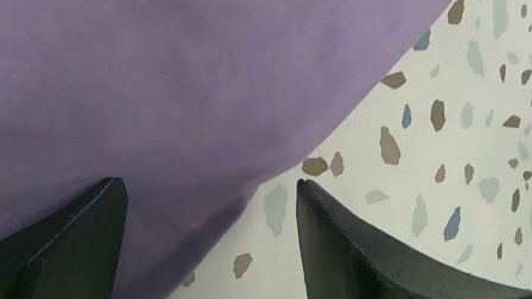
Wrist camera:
- From the jaws, how far left or right is the lavender cloth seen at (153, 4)? Reply in plain English.
- Seen from the wrist camera, the lavender cloth is offset from the fingertips by 2 cm to the left.
- Along the gripper's pointing direction, how far is the fingertip plane from the lavender cloth? Reply in plain English.
- The forward distance from the fingertips along the gripper's axis to the lavender cloth is 5 cm.
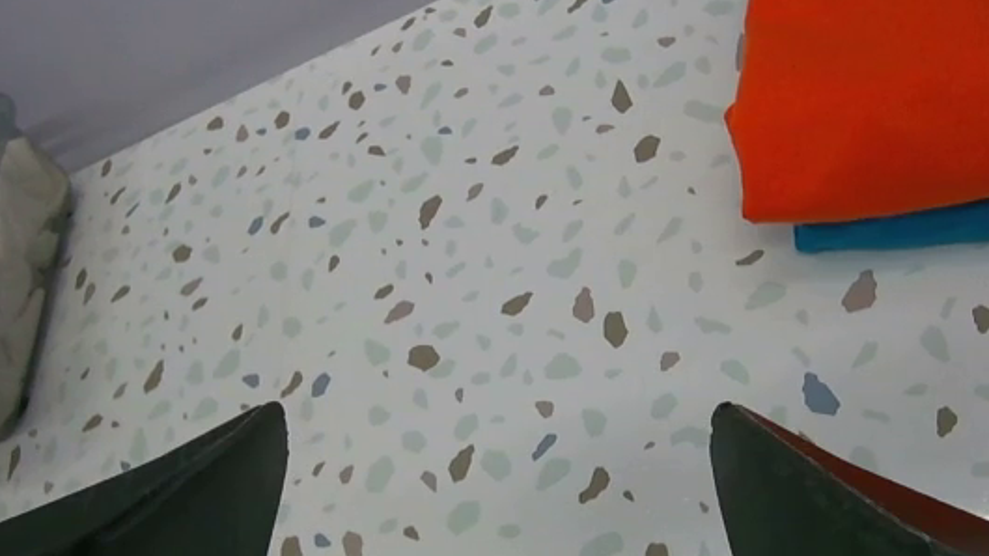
- From the jaws, how far left or right is the orange t-shirt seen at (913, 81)? Reply in plain English.
- Seen from the wrist camera, the orange t-shirt is offset from the fingertips by 16 cm to the right.
- Along the gripper's pointing direction, how far is the fingertip plane from the orange t-shirt? Reply in plain English.
- The forward distance from the fingertips along the gripper's axis to the orange t-shirt is 17 cm.
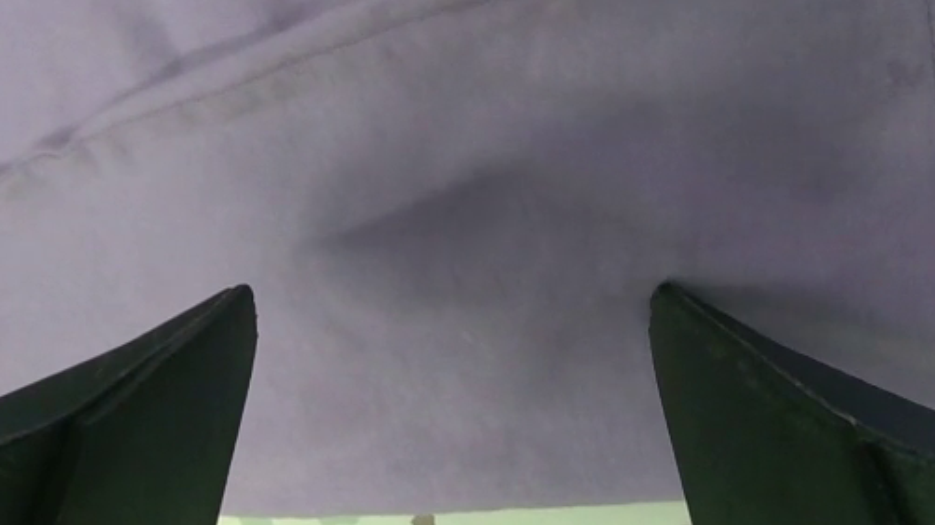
- Along the gripper's pointing direction, how far is the fingertip plane from the lavender cloth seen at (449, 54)? Reply in plain English.
- The forward distance from the fingertips along the gripper's axis to the lavender cloth is 4 cm.
